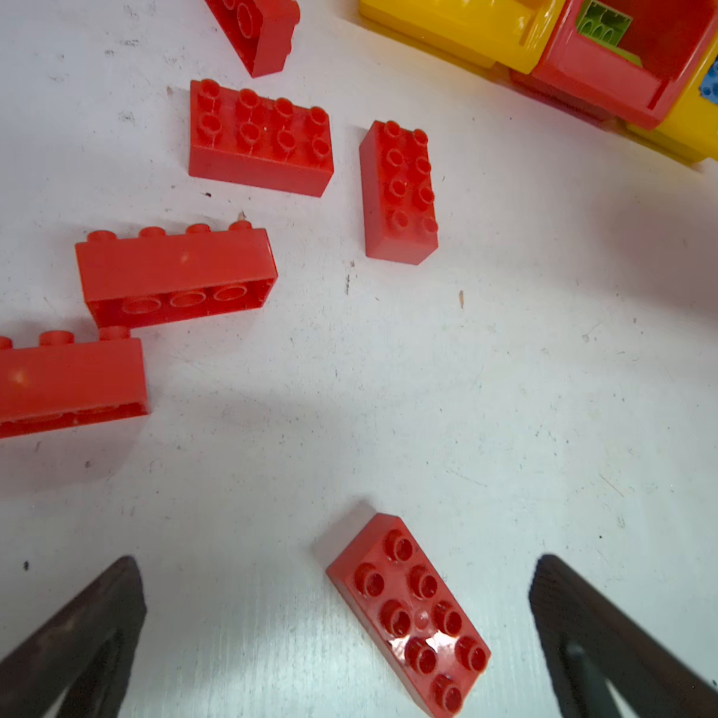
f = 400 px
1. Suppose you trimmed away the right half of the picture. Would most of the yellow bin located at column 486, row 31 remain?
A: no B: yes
A: no
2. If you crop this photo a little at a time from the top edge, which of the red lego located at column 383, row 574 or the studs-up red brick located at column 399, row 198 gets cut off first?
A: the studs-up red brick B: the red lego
A: the studs-up red brick
